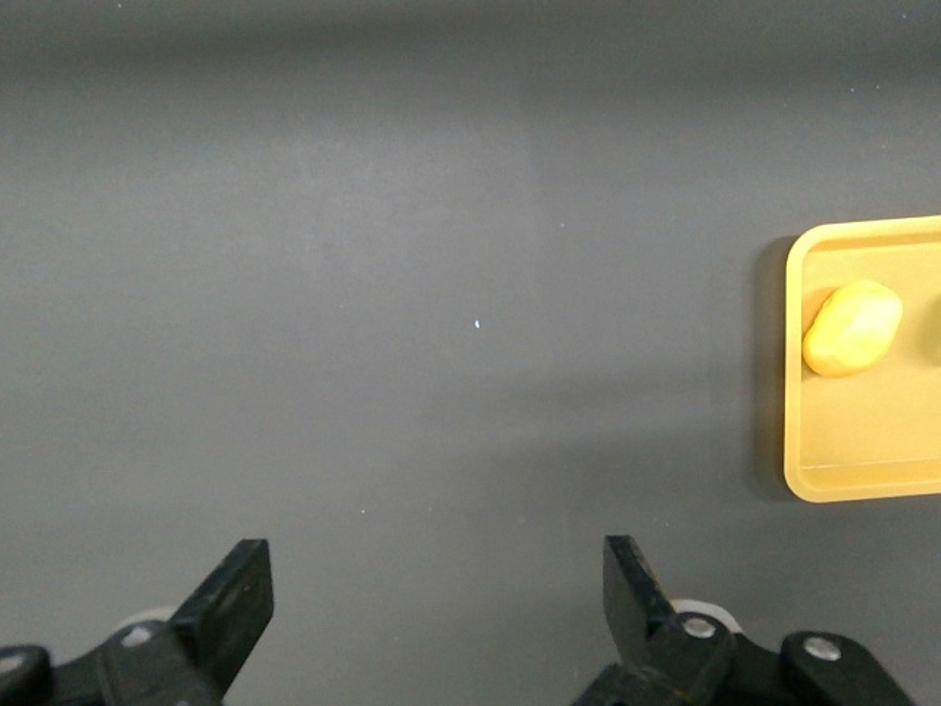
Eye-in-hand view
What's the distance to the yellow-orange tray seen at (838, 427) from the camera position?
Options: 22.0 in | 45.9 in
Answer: 22.0 in
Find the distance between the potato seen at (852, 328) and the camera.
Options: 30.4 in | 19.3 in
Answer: 19.3 in
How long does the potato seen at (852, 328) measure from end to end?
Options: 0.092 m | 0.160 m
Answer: 0.092 m
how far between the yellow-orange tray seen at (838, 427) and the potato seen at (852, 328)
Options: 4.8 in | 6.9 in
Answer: 4.8 in
